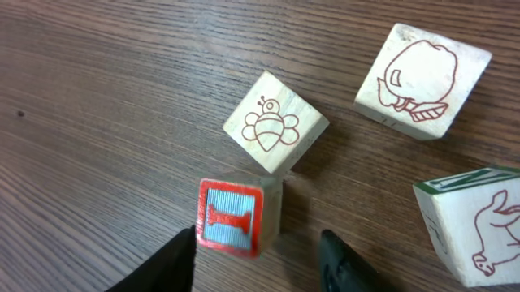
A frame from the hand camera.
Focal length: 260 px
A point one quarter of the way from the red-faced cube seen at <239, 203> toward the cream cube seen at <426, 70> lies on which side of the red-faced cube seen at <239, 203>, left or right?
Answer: right
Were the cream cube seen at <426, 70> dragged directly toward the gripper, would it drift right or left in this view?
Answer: left
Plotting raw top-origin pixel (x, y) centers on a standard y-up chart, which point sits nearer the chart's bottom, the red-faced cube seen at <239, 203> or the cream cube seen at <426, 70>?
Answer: the cream cube
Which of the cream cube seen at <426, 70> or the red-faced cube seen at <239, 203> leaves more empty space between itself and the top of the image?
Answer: the red-faced cube
